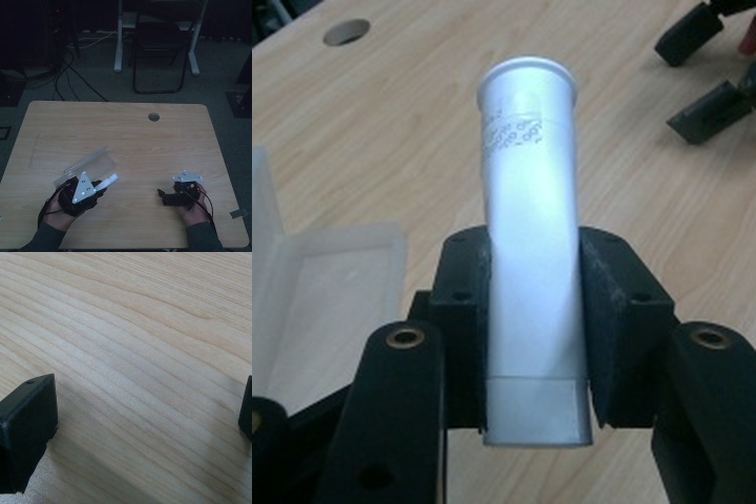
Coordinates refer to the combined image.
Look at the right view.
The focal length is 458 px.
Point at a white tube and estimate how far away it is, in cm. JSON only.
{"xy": [528, 240], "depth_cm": 9.9}
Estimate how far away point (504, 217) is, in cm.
10.2
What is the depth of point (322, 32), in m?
0.455
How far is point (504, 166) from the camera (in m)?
0.109
